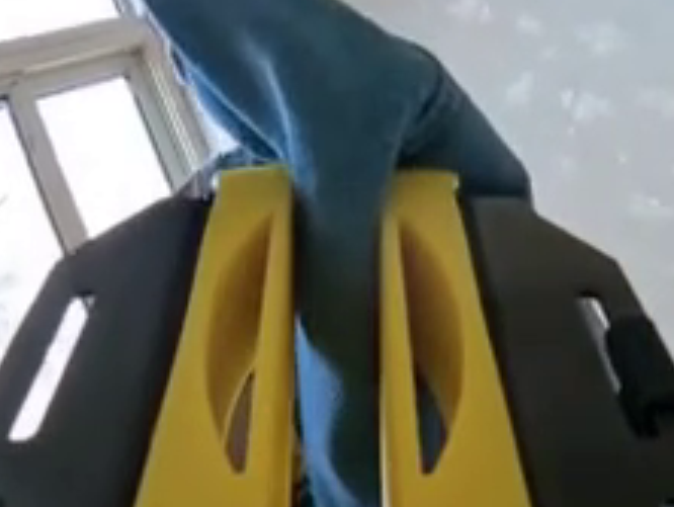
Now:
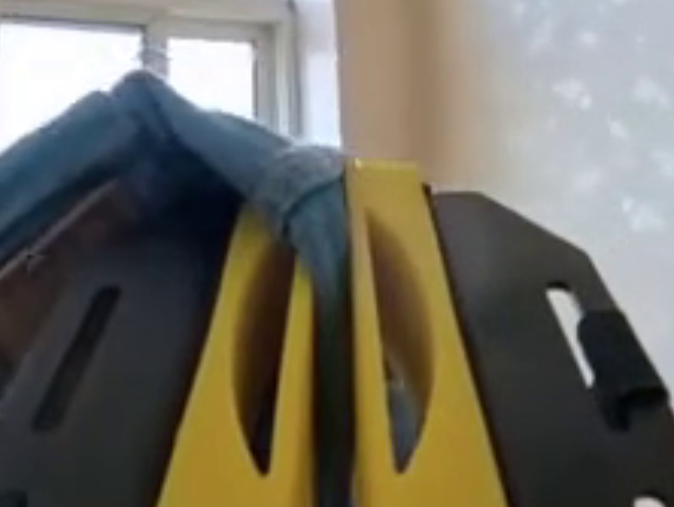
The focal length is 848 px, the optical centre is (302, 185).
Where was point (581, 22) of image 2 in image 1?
out of view
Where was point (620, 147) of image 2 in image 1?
[540, 40]
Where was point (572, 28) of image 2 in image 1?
out of view
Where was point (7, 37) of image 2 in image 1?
out of view
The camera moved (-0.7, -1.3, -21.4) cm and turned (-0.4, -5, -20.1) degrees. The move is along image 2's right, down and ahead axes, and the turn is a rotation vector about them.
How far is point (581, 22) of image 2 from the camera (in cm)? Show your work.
Same point in image 1: out of view, so can't triangulate
Depth by eye: about 227.8 cm
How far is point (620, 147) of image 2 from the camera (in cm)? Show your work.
Same point in image 1: (540, 40)
Lens distortion: too large to triangulate
Depth by eye: about 218.0 cm
